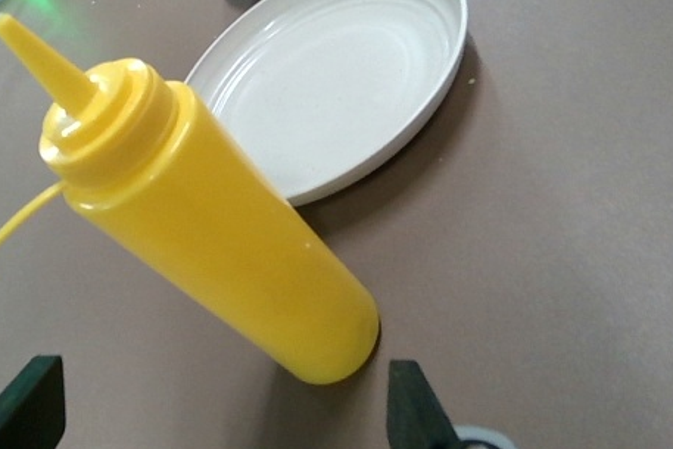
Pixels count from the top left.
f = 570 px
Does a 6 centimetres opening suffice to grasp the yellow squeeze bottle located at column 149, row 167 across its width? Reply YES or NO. YES
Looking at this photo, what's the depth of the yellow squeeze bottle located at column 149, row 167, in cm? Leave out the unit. 14.3
